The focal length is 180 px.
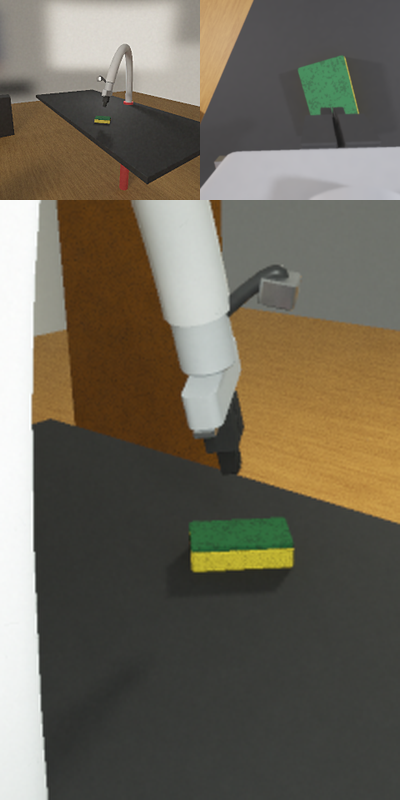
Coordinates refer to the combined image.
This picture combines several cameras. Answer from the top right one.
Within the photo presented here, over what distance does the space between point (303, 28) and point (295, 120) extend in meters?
0.138

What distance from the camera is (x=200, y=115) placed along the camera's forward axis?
1.512 metres

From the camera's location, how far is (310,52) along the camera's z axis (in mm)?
254

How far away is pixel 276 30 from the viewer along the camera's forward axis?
0.263m

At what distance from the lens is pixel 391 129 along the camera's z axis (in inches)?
9.39

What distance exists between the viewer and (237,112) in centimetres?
31.0

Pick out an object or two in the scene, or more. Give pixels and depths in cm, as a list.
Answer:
- sponge (328, 85): 22.8 cm

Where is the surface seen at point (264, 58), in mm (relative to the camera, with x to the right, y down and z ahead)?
(-54, -64, 277)

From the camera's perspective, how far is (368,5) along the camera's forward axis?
220mm

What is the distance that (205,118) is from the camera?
332 millimetres

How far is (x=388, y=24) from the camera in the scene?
0.216 meters

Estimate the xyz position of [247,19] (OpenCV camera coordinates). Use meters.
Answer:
(-0.078, -0.121, 0.274)
